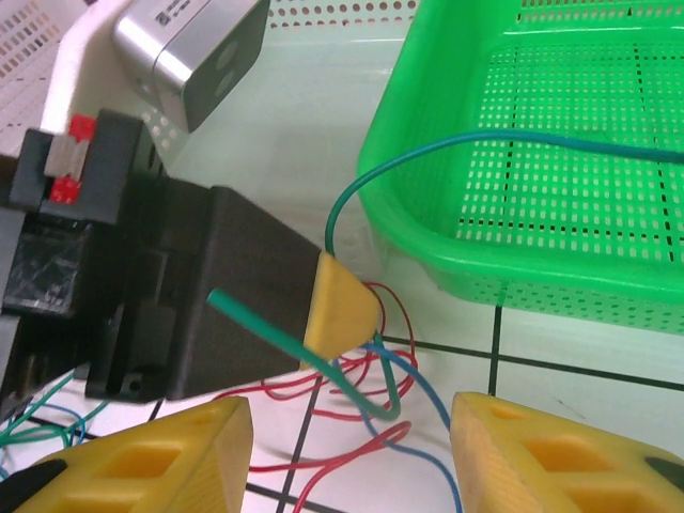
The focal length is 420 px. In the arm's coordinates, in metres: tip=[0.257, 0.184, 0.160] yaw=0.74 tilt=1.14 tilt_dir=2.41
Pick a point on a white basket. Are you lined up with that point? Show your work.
White basket: at (283, 138)
Going straight down, the gripper lands at: (410, 511)
Gap right in the image ≈ -0.087 m
Gap up in the image ≈ 0.307 m
Image right, in the arm's axes = (cos(yaw), sin(yaw)) = (cos(0.74), sin(0.74)) = (0.738, 0.674)
Image up, in the arm's axes = (-sin(yaw), cos(yaw)) = (-0.674, 0.738)
Move = gap right · image right + gap up · image up = -0.087 · (0.738, 0.674) + 0.307 · (-0.674, 0.738) = (-0.271, 0.168) m
New position = tip + move = (0.257, 0.184) + (-0.271, 0.168) = (-0.014, 0.352) m
Length of the move = √((-0.271)² + 0.168²) = 0.319 m
Lined up (within 0.02 m)? 0.319 ≥ 0.02, so no
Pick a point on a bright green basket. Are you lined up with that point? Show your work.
Bright green basket: at (530, 227)
Going straight down, the gripper lands at: (410, 511)
Gap right in the image ≈ 0.101 m
Gap up in the image ≈ 0.168 m
Image right, in the arm's axes = (cos(yaw), sin(yaw)) = (cos(0.74), sin(0.74)) = (0.738, 0.674)
Image up, in the arm's axes = (-sin(yaw), cos(yaw)) = (-0.674, 0.738)
Move = gap right · image right + gap up · image up = 0.101 · (0.738, 0.674) + 0.168 · (-0.674, 0.738) = (-0.039, 0.192) m
New position = tip + move = (0.257, 0.184) + (-0.039, 0.192) = (0.218, 0.376) m
Length of the move = √((-0.039)² + 0.192²) = 0.196 m
Lined up (within 0.02 m)? 0.196 ≥ 0.02, so no
